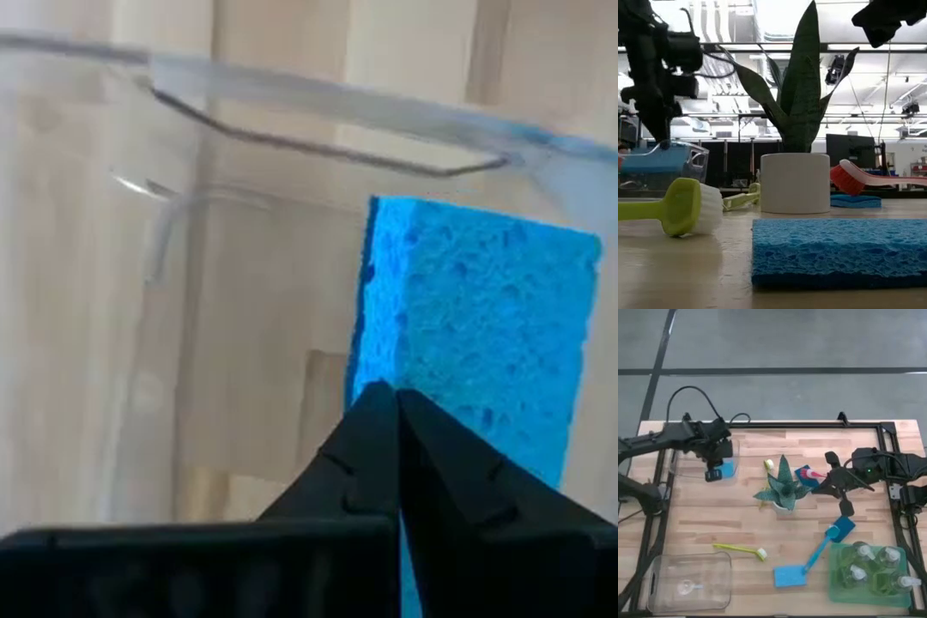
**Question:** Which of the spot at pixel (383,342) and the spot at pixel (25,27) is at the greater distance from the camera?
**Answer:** The spot at pixel (25,27)

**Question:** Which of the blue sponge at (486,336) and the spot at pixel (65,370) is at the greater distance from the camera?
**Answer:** The spot at pixel (65,370)

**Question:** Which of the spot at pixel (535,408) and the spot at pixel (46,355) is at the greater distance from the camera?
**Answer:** The spot at pixel (46,355)

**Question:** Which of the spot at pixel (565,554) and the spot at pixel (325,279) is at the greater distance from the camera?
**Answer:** The spot at pixel (325,279)

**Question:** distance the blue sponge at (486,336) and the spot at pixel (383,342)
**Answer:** 2.1 centimeters

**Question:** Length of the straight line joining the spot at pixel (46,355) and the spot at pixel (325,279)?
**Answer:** 10.9 centimeters

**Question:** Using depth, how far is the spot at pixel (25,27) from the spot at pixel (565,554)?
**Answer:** 23.7 centimeters

